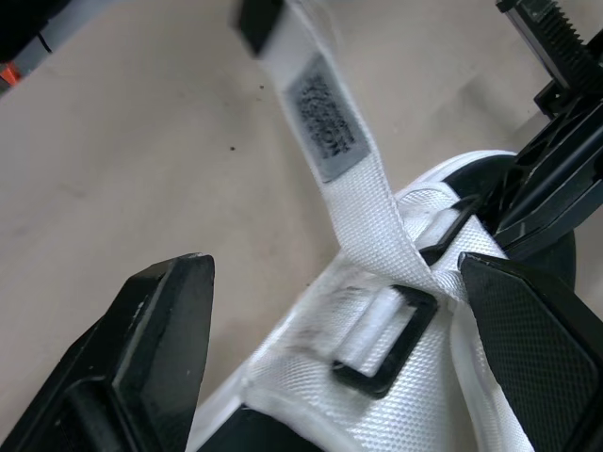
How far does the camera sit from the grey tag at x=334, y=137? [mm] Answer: 132 mm.
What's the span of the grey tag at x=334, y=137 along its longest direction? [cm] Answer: 3.9 cm.
